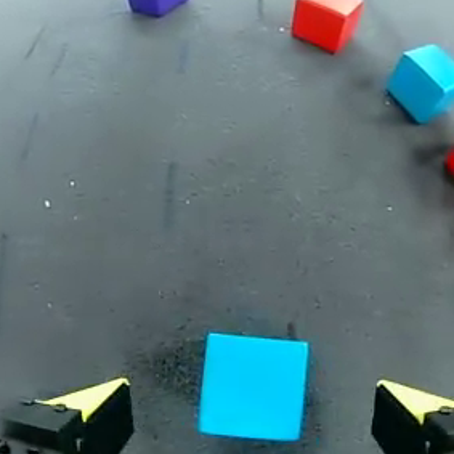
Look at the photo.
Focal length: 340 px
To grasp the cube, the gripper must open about 0.031 m.
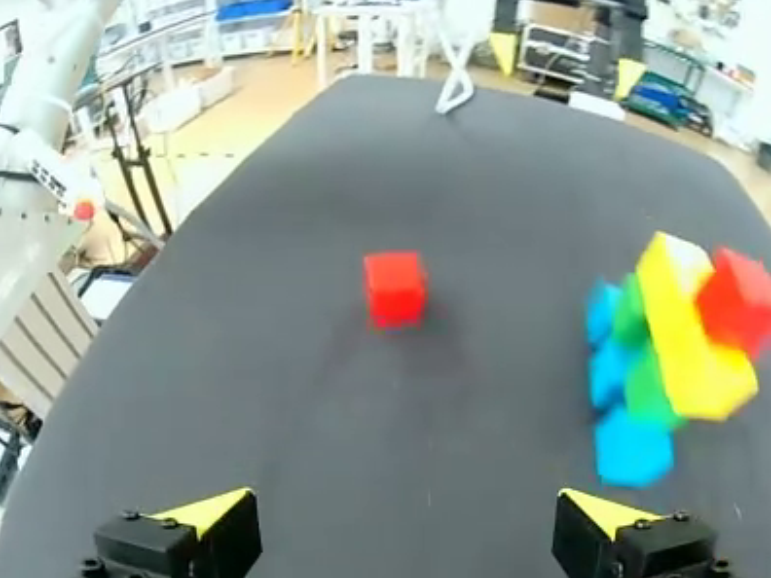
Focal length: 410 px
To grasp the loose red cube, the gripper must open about 0.034 m.
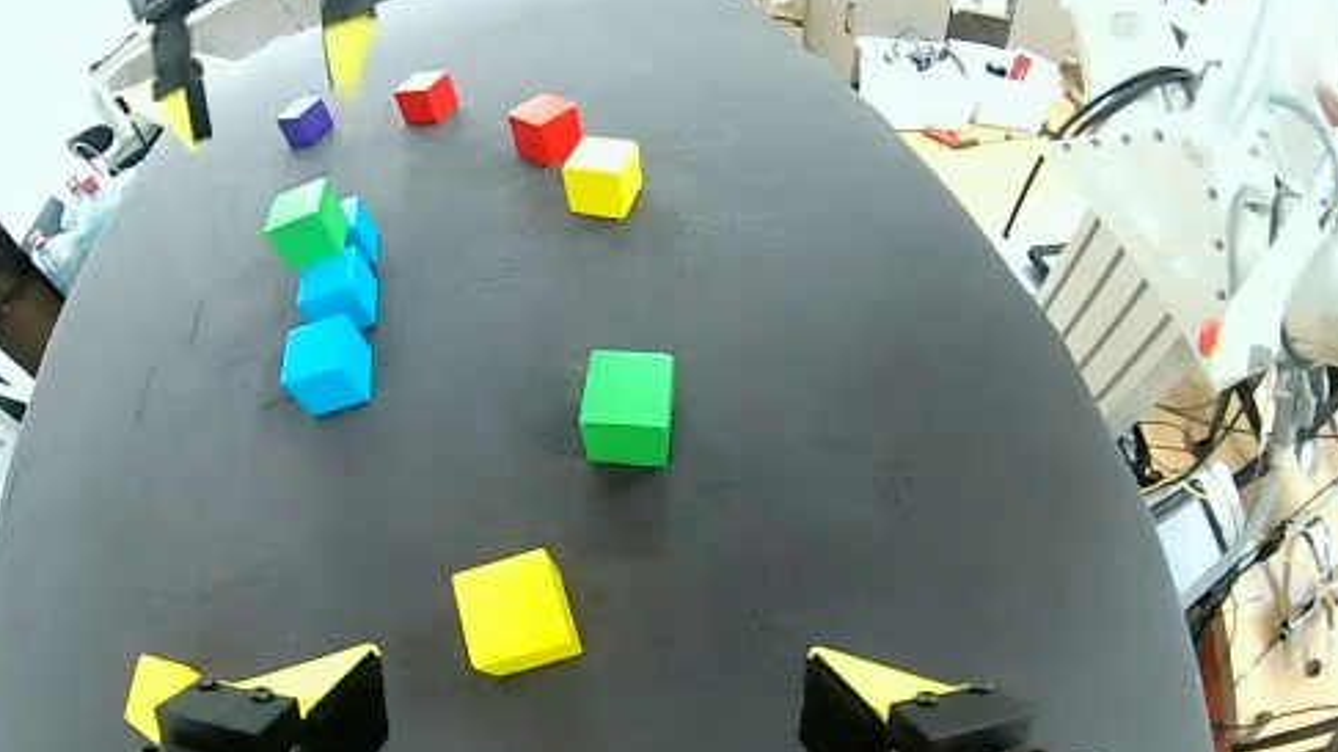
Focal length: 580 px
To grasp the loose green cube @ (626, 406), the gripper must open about 0.031 m.
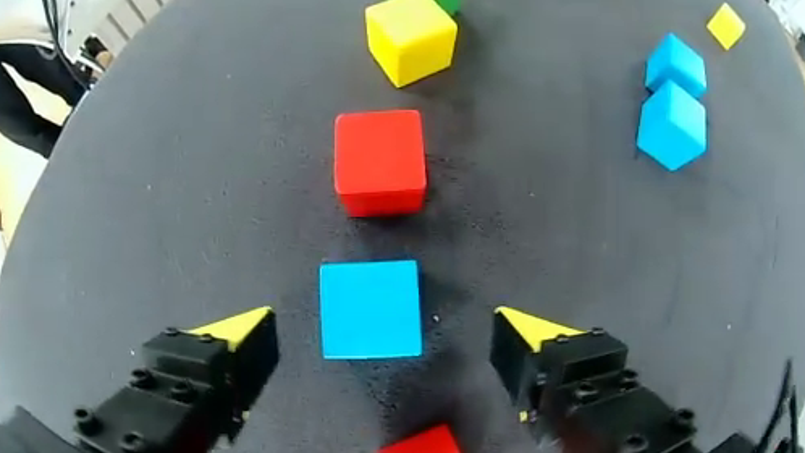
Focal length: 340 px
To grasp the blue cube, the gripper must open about 0.031 m.
